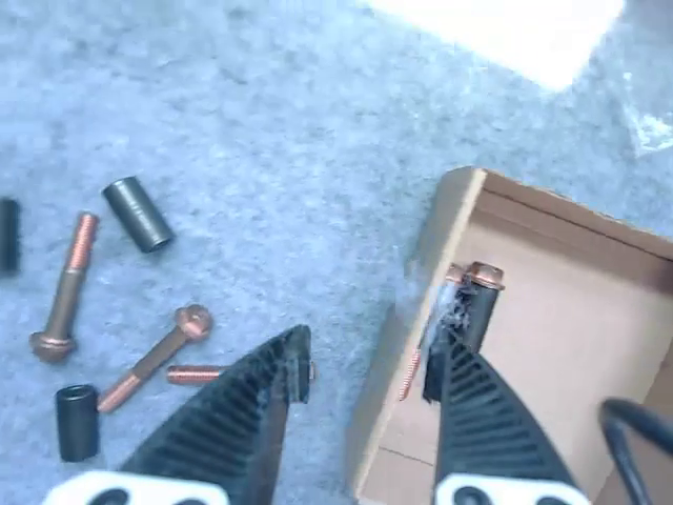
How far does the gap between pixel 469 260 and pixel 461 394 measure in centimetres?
15.1

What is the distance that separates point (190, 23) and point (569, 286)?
9.00 inches

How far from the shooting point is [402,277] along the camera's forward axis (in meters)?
0.244

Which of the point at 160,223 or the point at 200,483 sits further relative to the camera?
the point at 160,223

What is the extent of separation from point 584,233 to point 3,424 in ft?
1.035

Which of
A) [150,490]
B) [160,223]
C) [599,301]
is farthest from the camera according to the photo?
[599,301]

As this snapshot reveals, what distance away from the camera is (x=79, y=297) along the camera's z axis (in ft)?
0.780

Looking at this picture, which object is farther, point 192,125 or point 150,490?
point 192,125

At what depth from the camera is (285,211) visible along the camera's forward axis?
0.238 meters

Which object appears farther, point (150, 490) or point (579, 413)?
point (579, 413)

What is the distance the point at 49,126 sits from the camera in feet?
0.747

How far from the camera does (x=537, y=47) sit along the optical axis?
9.24 inches

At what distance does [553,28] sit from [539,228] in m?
0.098

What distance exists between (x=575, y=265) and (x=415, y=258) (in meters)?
0.085

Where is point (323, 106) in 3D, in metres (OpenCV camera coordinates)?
(-0.012, -0.072, 0.233)

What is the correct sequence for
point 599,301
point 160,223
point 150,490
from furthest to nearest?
point 599,301, point 160,223, point 150,490

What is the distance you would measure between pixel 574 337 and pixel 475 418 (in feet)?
0.604

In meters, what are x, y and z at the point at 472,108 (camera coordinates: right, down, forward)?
(0.062, -0.072, 0.236)

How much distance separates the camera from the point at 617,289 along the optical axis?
249 millimetres

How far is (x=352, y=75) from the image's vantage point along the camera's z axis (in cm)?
23.2

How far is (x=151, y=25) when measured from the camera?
225mm

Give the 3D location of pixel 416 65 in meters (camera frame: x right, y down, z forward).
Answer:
(0.033, -0.092, 0.233)

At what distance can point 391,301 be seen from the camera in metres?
0.246
